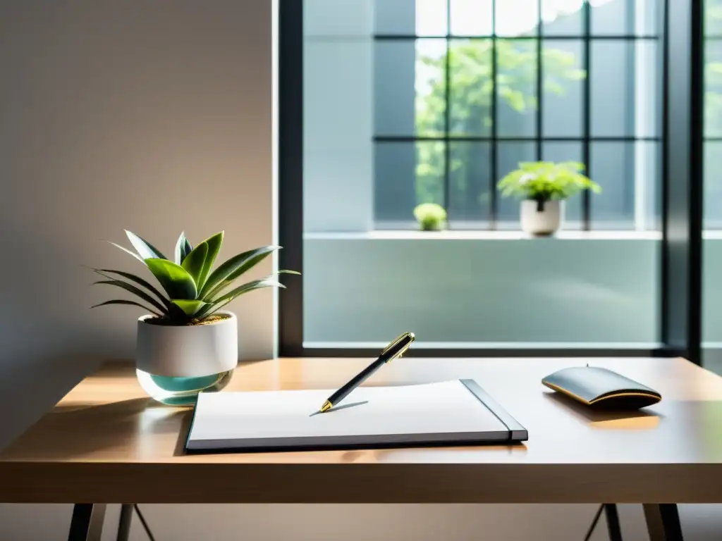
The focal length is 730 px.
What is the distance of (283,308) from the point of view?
1509 millimetres

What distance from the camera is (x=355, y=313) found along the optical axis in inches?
61.7

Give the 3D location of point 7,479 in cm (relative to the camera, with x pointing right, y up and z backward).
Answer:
(-40, -23, -82)

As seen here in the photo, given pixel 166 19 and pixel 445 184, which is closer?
pixel 166 19

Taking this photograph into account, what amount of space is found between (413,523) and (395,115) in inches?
42.1

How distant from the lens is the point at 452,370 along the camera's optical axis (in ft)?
4.26

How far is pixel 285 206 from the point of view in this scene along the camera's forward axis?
4.95 feet

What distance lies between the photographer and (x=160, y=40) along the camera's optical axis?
1361mm

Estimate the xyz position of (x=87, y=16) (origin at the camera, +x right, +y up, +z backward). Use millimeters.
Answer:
(-509, 472, -1353)

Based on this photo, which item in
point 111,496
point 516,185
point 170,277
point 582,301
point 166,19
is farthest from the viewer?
point 516,185

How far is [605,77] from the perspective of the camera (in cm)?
219

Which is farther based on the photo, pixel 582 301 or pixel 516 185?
pixel 516 185

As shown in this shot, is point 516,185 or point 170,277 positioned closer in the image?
point 170,277

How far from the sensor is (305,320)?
60.9 inches

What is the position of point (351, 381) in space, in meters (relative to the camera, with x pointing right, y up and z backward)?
(-0.01, -0.15, -0.99)

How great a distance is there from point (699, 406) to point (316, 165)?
91cm

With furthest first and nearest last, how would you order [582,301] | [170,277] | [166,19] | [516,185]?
[516,185]
[582,301]
[166,19]
[170,277]

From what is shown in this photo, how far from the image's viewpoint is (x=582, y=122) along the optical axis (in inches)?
88.0

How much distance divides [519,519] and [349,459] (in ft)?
2.71

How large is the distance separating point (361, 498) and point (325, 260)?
80 cm

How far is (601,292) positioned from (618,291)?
37 mm

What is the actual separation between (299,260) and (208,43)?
458mm

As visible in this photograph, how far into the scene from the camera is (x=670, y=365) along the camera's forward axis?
4.32ft
